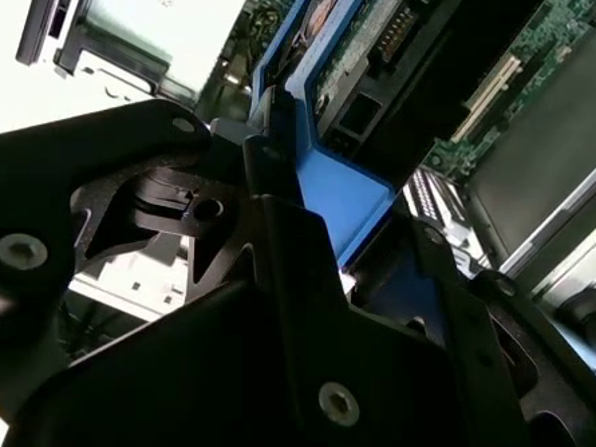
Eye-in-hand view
Say whether the point at 367,422 sits closer to the lens than the point at 573,44 does.
Yes.
Kindly provide the distance between the point at 367,422 and the point at 573,44. Reply in plain English.
451 mm or so.
Estimate how far from the lens the point at 70,265 is. Reply in plain English.
About 70 mm from the camera.
How far away from the viewer does the point at 484,394 sit? Reply in plain English.
84 mm, roughly.
Could you estimate how far the point at 385,249 is from the camera? Reply in plain English.
133 mm, roughly.
I want to know how far the point at 67,54 is from the camera. Reply in plain English.
The camera is 287 mm from the point at 67,54.
Compute the depth of the point at 296,371 in camera coordinates. Reply in plain English.
It's 69 mm away.
I'm wondering how far the point at 70,265 is from the point at 484,394. Reply in plain English.
~64 mm
